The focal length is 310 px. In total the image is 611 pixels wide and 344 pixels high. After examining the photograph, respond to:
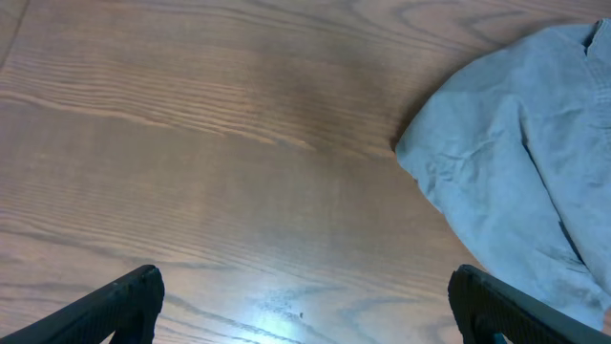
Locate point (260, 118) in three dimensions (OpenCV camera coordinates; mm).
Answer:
(-72, -80, 468)

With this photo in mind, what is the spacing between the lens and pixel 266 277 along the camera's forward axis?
42.3cm

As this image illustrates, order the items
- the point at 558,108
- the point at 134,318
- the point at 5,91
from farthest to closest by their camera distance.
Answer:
the point at 5,91 → the point at 558,108 → the point at 134,318

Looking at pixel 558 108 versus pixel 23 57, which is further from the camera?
pixel 23 57

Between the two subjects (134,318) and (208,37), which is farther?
(208,37)

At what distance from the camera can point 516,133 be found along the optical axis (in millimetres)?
398

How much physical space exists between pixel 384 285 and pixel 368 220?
0.089 metres

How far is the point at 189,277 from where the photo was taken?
42.4cm

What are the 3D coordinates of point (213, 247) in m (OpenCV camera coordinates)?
(-0.132, 0.104, 0.432)

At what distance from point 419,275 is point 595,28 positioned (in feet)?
1.454

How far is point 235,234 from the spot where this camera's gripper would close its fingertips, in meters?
0.358

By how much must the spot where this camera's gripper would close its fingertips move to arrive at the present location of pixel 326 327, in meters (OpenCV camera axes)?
(0.025, 0.172, 0.314)

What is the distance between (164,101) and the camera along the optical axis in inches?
18.70

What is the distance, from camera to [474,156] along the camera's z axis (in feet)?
1.314

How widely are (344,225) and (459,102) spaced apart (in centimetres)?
22.8

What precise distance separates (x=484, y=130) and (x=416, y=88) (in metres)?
0.123

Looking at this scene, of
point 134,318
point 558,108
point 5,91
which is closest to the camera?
point 134,318

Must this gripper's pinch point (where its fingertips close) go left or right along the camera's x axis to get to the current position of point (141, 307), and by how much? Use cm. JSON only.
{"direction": "left", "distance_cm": 4.4}

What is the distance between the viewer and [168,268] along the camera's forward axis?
1.400 feet

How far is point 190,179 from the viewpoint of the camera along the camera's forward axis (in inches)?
17.75

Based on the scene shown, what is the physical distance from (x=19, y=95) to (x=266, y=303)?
49.8cm

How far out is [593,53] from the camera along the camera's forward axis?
1.387ft

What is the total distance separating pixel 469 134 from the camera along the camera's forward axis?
405 mm

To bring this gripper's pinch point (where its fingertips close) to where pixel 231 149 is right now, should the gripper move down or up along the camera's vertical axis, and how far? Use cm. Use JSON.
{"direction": "up", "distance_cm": 6.7}

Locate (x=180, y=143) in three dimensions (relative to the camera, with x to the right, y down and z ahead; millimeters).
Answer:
(-189, -42, 461)

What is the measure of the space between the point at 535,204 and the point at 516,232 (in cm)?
4.4

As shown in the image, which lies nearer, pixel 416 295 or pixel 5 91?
pixel 416 295
